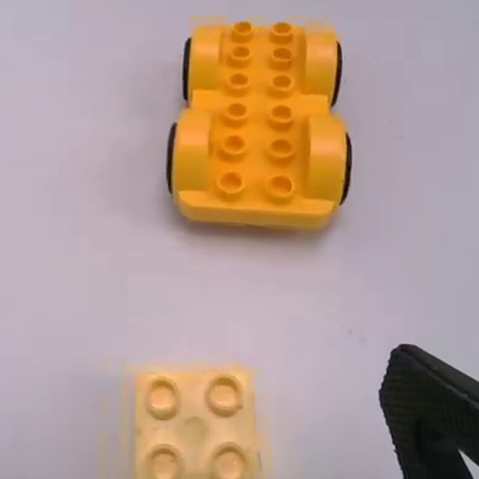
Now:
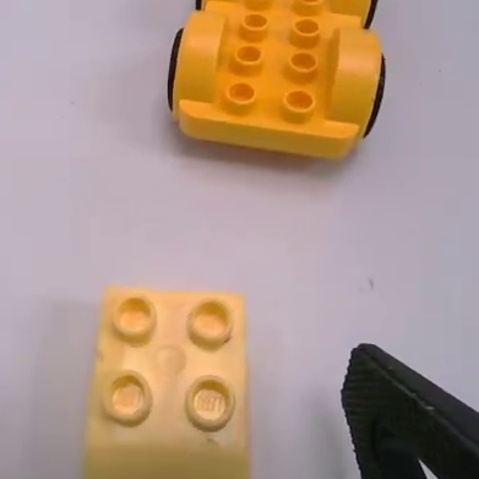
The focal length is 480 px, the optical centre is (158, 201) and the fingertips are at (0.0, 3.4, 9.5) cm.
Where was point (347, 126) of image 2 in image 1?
[324, 203]
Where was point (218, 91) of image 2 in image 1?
[211, 180]
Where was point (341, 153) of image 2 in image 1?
[322, 223]
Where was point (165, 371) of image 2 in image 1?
[191, 441]
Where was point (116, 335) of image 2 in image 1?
[149, 413]
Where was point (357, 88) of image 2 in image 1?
[328, 170]
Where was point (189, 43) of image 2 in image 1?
[182, 141]
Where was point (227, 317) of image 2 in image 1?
[237, 389]
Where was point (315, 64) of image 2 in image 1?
[291, 149]
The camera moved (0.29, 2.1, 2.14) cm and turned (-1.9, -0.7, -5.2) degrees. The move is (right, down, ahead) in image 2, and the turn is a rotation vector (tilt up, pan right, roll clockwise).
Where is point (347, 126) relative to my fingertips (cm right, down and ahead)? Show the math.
In image 1: (324, 203)
Lens distortion: small
Without the rotation = (324, 203) rotated by (1.9, 0.7, 5.2) degrees = (330, 202)
Shift in y = 202 - 126 = 76 px
Pixels from centre = 202 - 201 = 1 px
Depth = (focal length · move down - pixels from centre · move ahead) / shift = (480 · 2.1 - 1 · 2.14) / 76 = (1008 - 2.14) / 76 = 1005.86 / 76 = 13.2 cm
Right of the camera = (x - centre x) · depth / focal length = (347 - 158) · 13.2 / 480 = 5.2 cm
Down from the camera = (y - centre y) · depth / focal length = (126 - 201) · 13.2 / 480 = -2.1 cm
From the fingertips = (right, down, depth) - fingertips = (5.2, -2.1, 13.2) - (0.0, 3.4, 9.5) = (5.2, -5.5, 3.7) cm
Between the fingers? no
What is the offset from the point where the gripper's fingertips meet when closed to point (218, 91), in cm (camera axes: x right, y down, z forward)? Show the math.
In image 1: (211, 180)
Lens distortion: small
Without the rotation = (211, 180) rotated by (1.9, 0.7, 5.2) degrees = (219, 169)
Shift in y = 169 - 91 = 78 px
Pixels from centre = 169 - 201 = -32 px
Depth = (focal length · move down - pixels from centre · move ahead) / shift = (480 · 2.1 - (-32) · 2.14) / 78 = (1008 - (-68.48)) / 78 = 1076.48 / 78 = 13.8 cm
Right of the camera = (x - centre x) · depth / focal length = (218 - 158) · 13.8 / 480 = 1.7 cm
Down from the camera = (y - centre y) · depth / focal length = (91 - 201) · 13.8 / 480 = -3.2 cm
From the fingertips = (right, down, depth) - fingertips = (1.7, -3.2, 13.8) - (0.0, 3.4, 9.5) = (1.7, -6.6, 4.3) cm
Between the fingers? no
